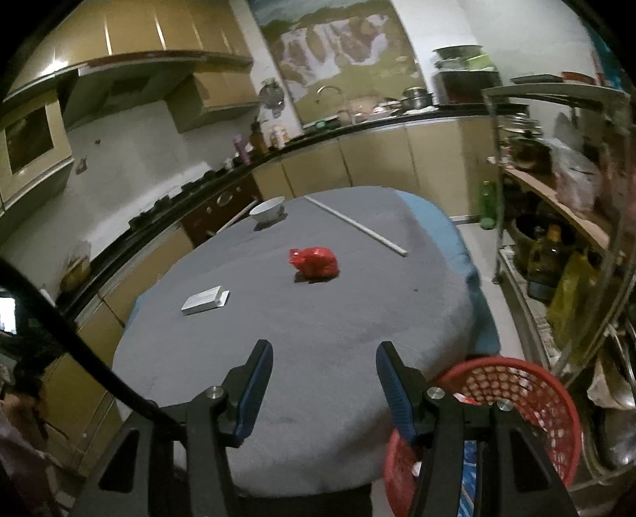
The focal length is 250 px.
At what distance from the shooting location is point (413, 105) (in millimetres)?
1380

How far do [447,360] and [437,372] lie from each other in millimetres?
18

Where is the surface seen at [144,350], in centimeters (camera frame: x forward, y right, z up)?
(40.6, -38.0, -18.9)

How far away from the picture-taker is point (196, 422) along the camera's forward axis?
5.6 cm

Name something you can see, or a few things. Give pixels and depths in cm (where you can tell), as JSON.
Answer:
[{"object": "crumpled red wrapper", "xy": [315, 261], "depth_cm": 39.0}, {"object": "long white rod", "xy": [356, 225], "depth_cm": 52.5}, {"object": "red mesh basket", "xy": [518, 403]}, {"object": "black cable", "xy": [78, 351]}, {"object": "white bowl", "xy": [269, 210]}, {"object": "round grey-covered table", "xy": [318, 379], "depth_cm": 24.5}]

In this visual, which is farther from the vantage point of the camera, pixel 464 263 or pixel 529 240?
pixel 529 240

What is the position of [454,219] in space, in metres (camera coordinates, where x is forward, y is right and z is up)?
(1.459, 0.916, 0.278)

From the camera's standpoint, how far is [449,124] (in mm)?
1140

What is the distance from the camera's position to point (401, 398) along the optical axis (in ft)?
0.25

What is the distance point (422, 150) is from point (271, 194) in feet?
3.22

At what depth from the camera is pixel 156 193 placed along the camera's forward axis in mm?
1274

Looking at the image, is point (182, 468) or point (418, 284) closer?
point (182, 468)

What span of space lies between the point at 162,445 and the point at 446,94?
5.843ft

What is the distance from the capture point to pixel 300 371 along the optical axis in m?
0.26

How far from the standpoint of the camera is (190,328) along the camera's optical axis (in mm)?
414

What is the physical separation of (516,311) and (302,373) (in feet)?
3.37

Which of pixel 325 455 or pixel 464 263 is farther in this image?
pixel 464 263

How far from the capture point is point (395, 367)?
0.09 m
